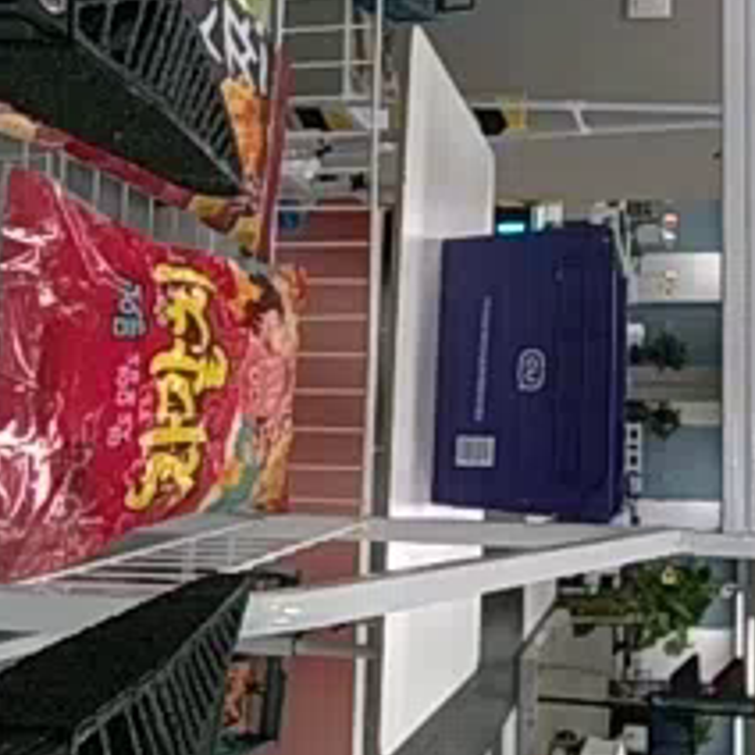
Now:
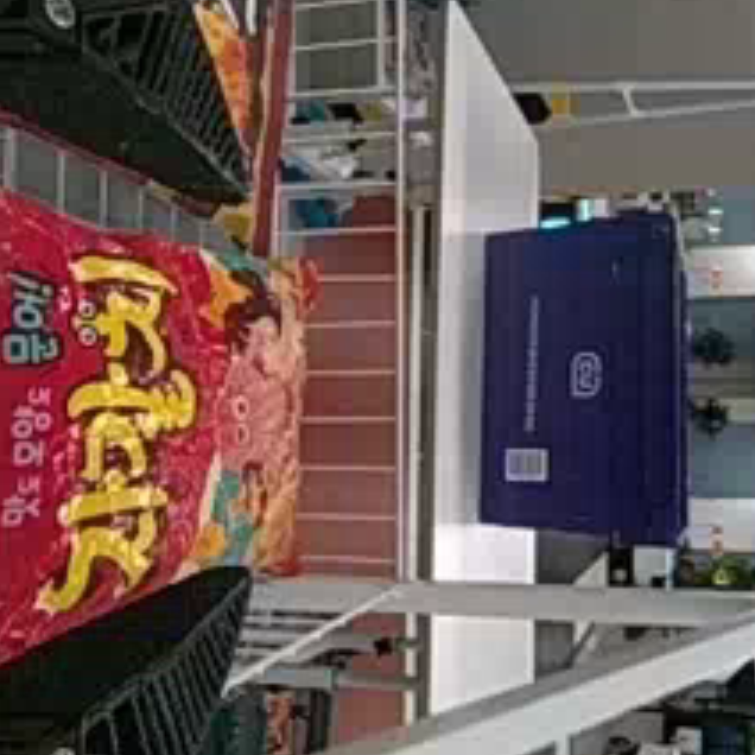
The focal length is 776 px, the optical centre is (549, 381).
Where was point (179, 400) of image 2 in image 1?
[217, 367]
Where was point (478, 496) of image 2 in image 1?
[431, 479]
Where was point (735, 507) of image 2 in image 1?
[681, 508]
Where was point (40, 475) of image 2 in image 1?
[131, 413]
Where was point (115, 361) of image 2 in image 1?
[179, 337]
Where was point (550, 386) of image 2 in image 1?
[498, 379]
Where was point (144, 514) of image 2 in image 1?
[191, 447]
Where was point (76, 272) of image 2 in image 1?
[155, 275]
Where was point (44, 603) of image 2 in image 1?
[129, 502]
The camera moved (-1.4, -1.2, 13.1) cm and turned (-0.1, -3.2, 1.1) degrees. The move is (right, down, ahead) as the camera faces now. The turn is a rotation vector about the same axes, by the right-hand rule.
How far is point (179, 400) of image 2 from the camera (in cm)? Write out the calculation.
In image 1: (217, 367)
Lens distortion: small
Corrected for the turn = (217, 367) rotated by (0.1, 3.2, -1.1) degrees = (267, 372)
Disparity in x = 267 − 179 = 88 px
Pixels from centre = 267 − 549 = -282 px
Depth = (focal length × move right − pixels from centre × move ahead) ÷ disparity = (776 × (-1.4) − (-282) × 13.1) ÷ 88 = (-1086.4 − (-3694.2)) ÷ 88 = 2607.8 ÷ 88 = 29.6 cm
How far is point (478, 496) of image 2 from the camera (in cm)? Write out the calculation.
In image 1: (431, 479)
Lens distortion: small
Corrected for the turn = (431, 479) rotated by (0.1, 3.2, -1.1) degrees = (477, 479)
Disparity in y = 479 − 496 = -17 px
Pixels from centre = 479 − 381 = 98 px
Depth = (focal length × move down − pixels from centre × move ahead) ÷ disparity = (776 × (-1.2) − 98 × 13.1) ÷ (-17) = (-931.2 − 1283.8) ÷ (-17) = -2215 ÷ (-17) = 130.3 cm
